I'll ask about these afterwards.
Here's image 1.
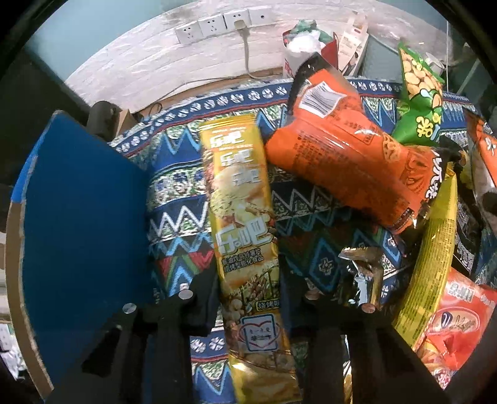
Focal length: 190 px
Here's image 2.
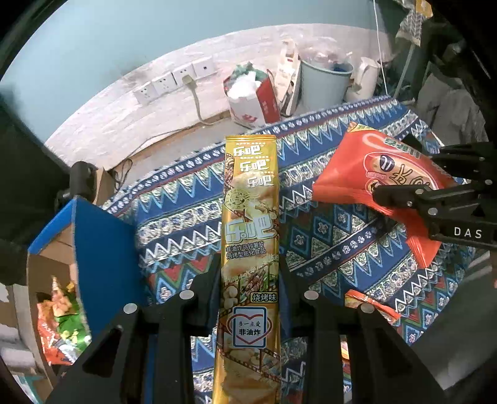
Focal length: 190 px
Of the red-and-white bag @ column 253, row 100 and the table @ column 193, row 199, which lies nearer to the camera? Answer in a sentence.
The red-and-white bag @ column 253, row 100 and the table @ column 193, row 199 differ in depth, and the closer of them is the table.
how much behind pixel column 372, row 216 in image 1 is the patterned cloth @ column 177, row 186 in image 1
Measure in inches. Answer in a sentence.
Measured from the camera, the patterned cloth @ column 177, row 186 in image 1 sits behind pixel column 372, row 216 in image 1 by 1.3in.
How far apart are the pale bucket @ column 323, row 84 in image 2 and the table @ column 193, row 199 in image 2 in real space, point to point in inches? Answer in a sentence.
The distance of the pale bucket @ column 323, row 84 in image 2 from the table @ column 193, row 199 in image 2 is about 28.1in.
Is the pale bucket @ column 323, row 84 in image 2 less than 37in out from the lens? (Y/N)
Y
